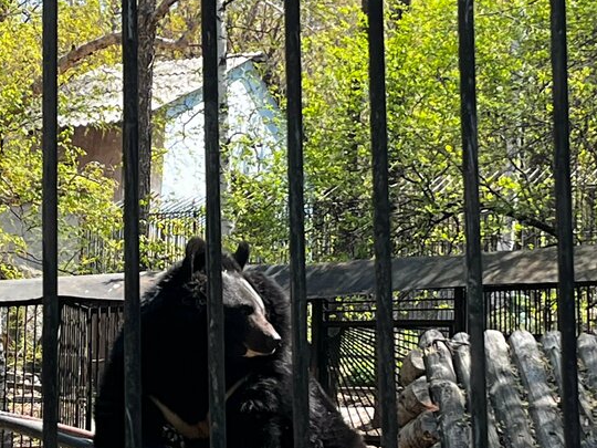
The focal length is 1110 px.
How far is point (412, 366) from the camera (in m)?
9.84
